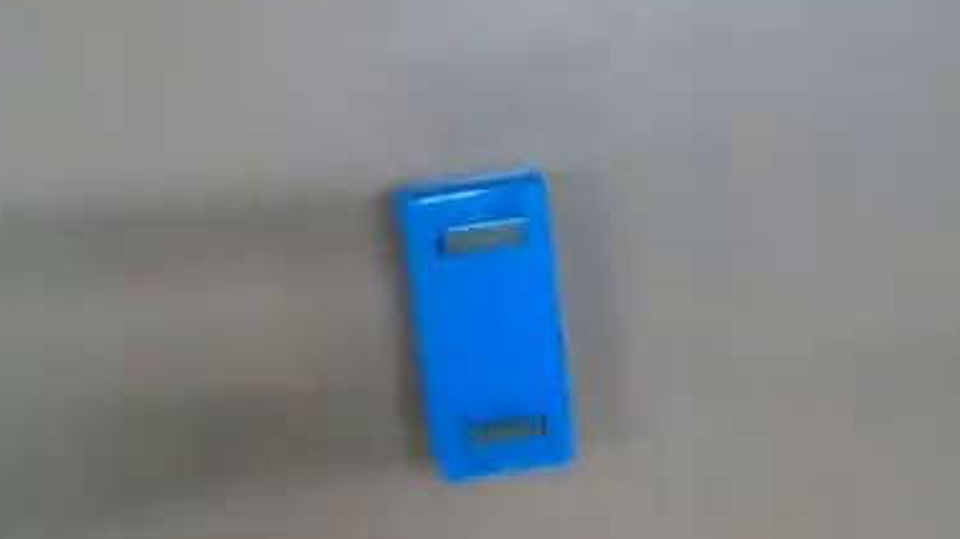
Work out how long the blue eraser at 487,325 is. Answer in mm. About 113 millimetres.
Can I get the width of the blue eraser at 487,325, in mm? About 57 millimetres.
From where this photo was taken, how far away is the blue eraser at 487,325, in mm? About 363 millimetres.
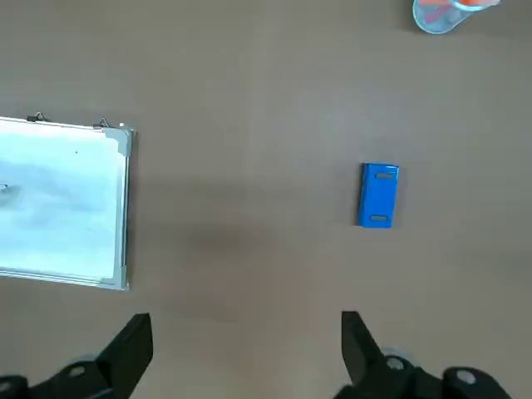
Work out how long the eraser at 378,195 is. Answer in mm. About 109 millimetres.
Can I get the width of the eraser at 378,195, in mm? About 58 millimetres.
From where this photo was taken, how far away is the eraser at 378,195, in mm? About 536 millimetres.
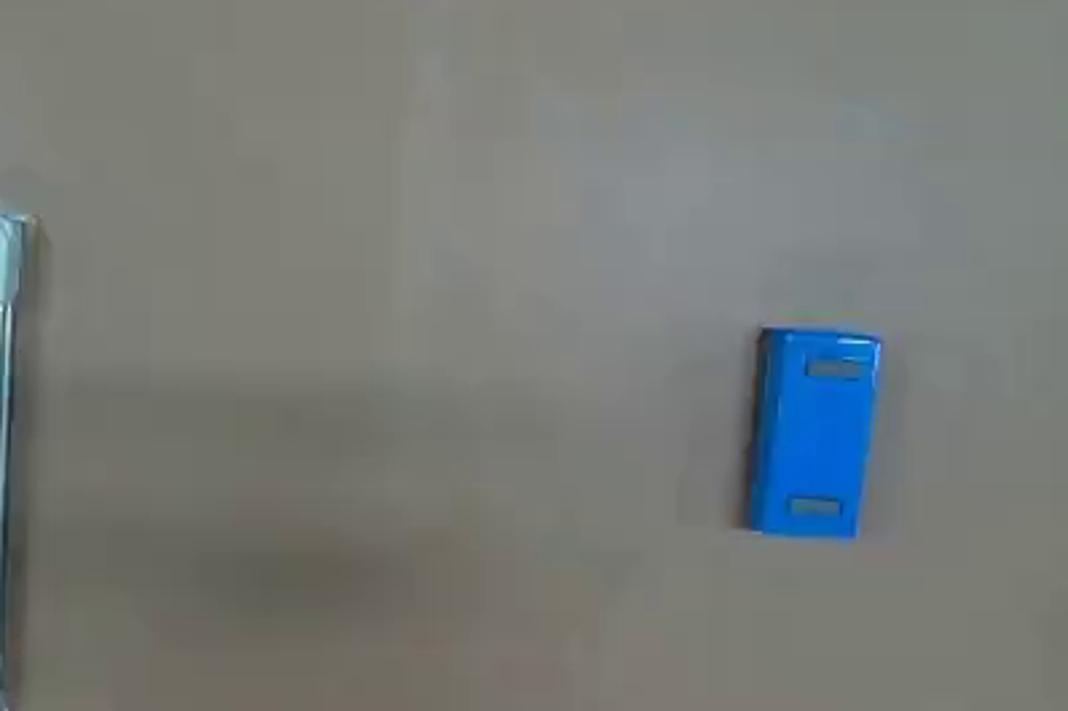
From where this photo was taken, how far away is the eraser at 819,433, in mm? About 538 millimetres.
